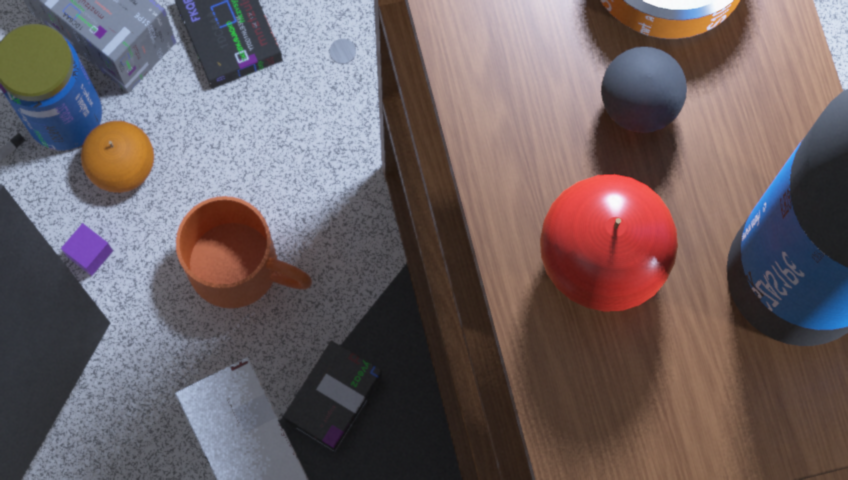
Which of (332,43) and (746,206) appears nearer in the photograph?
(746,206)

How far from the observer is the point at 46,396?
1307mm

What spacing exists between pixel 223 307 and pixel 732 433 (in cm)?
68.7

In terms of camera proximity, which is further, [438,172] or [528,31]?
[438,172]

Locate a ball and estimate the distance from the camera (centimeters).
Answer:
[643, 89], 86.2 centimeters

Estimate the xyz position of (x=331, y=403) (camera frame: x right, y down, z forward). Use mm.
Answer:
(-76, 134, 1419)

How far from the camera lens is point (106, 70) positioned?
4.913ft

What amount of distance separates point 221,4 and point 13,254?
1.588ft

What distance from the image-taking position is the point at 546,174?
894 mm

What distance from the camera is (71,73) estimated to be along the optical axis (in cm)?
138.5

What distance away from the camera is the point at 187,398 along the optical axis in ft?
3.758

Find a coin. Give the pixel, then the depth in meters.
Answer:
(342, 51), 1.525 meters

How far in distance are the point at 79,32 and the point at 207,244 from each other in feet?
0.680

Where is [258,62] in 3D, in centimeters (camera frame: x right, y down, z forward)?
(-14.4, -15.4, 150.2)

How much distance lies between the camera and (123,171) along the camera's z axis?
1445mm

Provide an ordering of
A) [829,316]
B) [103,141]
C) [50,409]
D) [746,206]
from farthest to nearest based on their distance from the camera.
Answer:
[103,141] → [50,409] → [746,206] → [829,316]

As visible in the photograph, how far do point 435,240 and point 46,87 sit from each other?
0.344 meters

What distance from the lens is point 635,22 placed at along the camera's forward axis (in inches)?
35.44

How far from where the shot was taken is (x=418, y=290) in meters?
1.456
